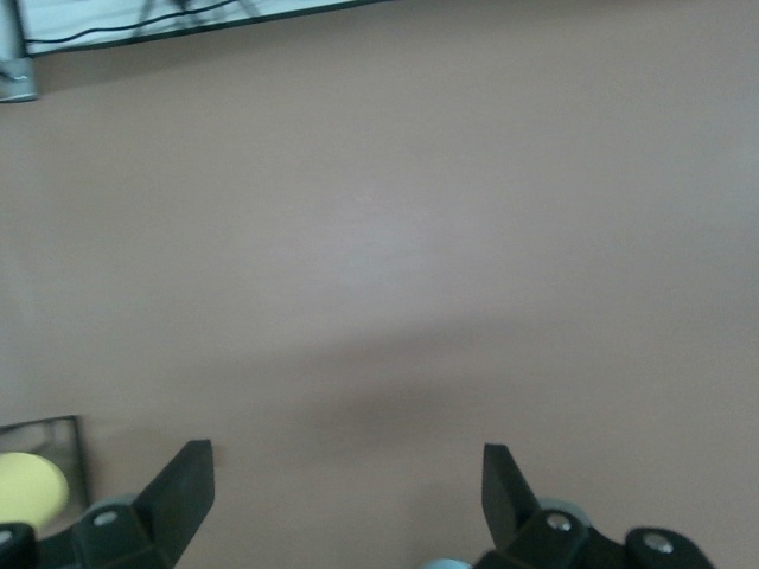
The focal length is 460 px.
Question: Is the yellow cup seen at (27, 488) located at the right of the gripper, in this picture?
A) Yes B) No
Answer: B

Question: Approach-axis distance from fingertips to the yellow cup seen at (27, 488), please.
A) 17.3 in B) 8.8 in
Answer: B

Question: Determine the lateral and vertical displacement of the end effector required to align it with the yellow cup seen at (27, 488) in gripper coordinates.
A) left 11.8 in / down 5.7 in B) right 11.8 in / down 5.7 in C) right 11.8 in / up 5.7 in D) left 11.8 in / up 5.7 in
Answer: A

